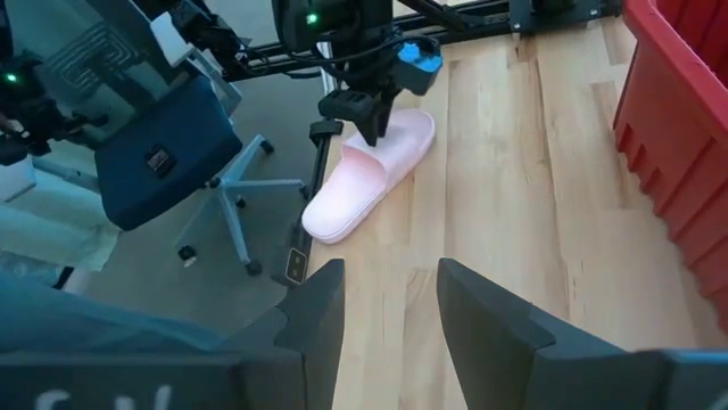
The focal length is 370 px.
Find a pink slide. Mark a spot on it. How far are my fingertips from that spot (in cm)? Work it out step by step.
Where the fingertips would meet: at (396, 269), depth ≈ 10.9 cm
Pink slide: at (372, 169), depth ≈ 54.3 cm
Forward = object depth - fingertip depth = 54.3 - 10.9 = 43.4 cm
Right of the fingertips ≈ 0.7 cm
Down from the fingertips ≈ -7.4 cm
Straight-line distance = √(forward² + right² + down²) = √(43.4² + 0.7² + (-7.4)²) = 44.0 cm
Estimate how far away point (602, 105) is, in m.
0.506
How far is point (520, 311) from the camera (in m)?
0.071
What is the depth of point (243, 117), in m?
2.022
